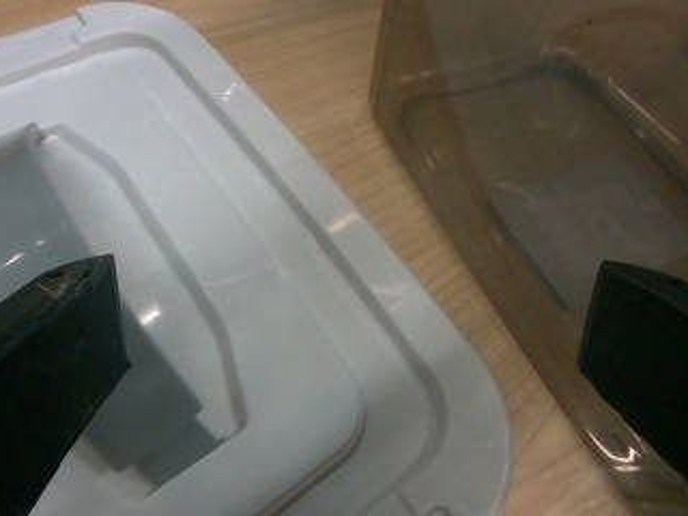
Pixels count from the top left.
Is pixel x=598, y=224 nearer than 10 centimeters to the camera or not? nope
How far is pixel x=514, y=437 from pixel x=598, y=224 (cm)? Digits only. 9.6
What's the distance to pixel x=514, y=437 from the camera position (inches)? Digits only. 5.8
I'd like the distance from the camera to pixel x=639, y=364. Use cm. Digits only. 7.7
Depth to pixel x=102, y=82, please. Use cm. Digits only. 18.6
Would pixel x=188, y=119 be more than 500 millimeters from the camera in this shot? nope
